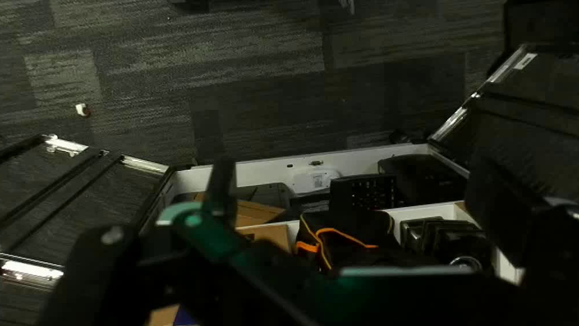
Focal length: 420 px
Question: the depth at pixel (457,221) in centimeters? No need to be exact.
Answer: about 85 cm

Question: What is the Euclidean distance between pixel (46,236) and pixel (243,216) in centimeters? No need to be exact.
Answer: about 41 cm

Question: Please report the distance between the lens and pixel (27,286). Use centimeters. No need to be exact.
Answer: about 64 cm

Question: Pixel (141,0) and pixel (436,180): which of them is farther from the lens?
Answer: pixel (141,0)

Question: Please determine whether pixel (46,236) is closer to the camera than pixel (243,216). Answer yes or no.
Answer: yes

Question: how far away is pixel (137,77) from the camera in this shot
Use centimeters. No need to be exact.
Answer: about 149 cm

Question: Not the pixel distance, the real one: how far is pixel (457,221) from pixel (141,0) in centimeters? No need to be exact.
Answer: about 123 cm

